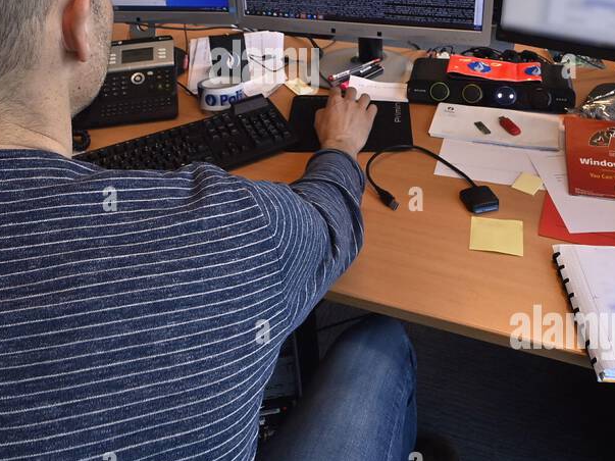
Give the true size of the black electronic device with knobs located at x=490, y=90 along its longest axis. (in feet) Leave out the unit.
0.9

How far is the black keyboard located at x=203, y=140 located from the black electronic device with knobs located at x=490, y=90? (in feet) Leave out the unit.
1.6

